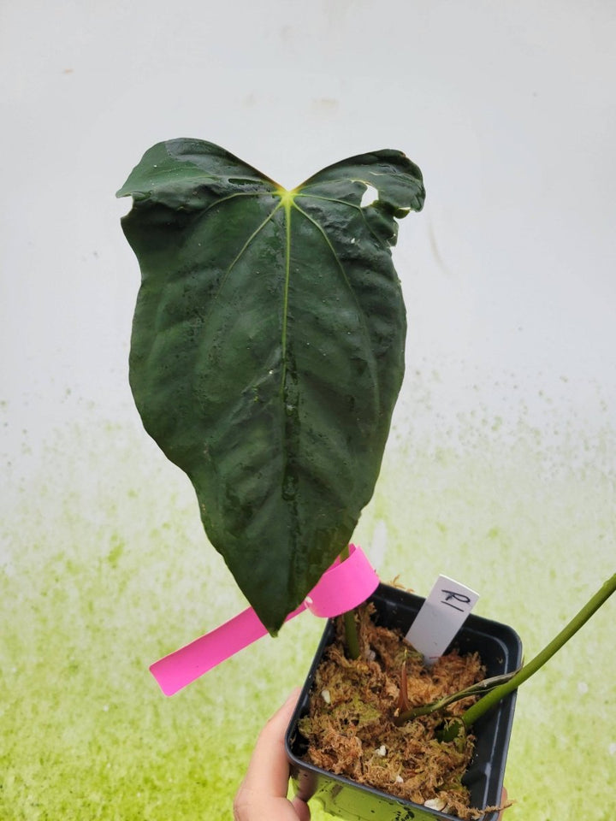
(1) The anthurium leaf at pixel (x=269, y=348) and the pink plastic tag at pixel (x=249, y=627): which of them is farther from the lens? Reply in plain English.
Solution: The pink plastic tag is further away.
(2) If you measured straight from the pink plastic tag at pixel (x=249, y=627) to the point at (x=68, y=517) with a ruler, what would you get? Reply in plain English.
Solution: Roughly 0.251m.
(3) Which of the point at (x=68, y=590) and the white plant label at pixel (x=441, y=617) is at the greater distance from the camera? Reply in plain English.
Solution: It's the point at (x=68, y=590).
(4) Report the depth value at the point at (x=68, y=517). Reply in plain English.
Solution: Estimated at 0.831m.
